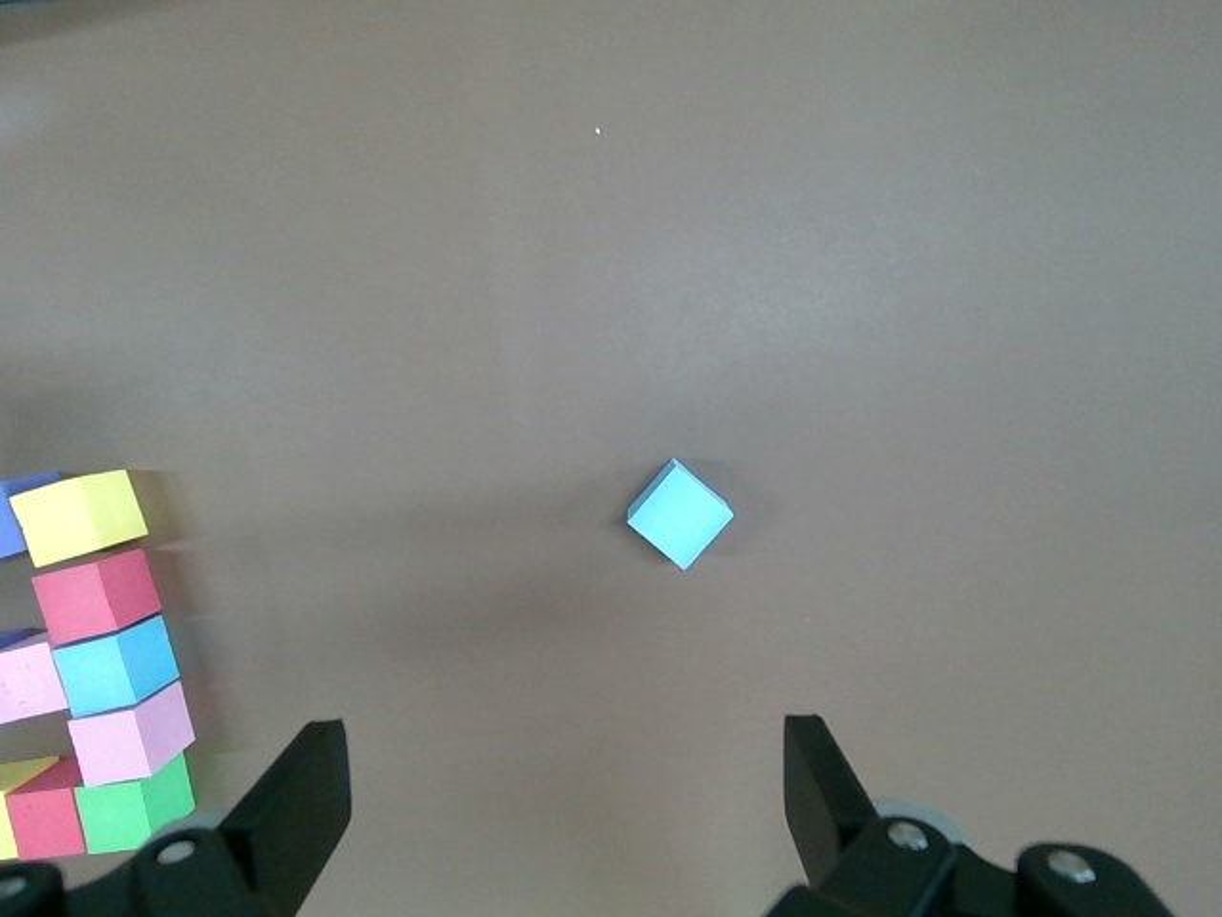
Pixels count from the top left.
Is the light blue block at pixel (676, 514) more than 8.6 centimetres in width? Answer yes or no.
no
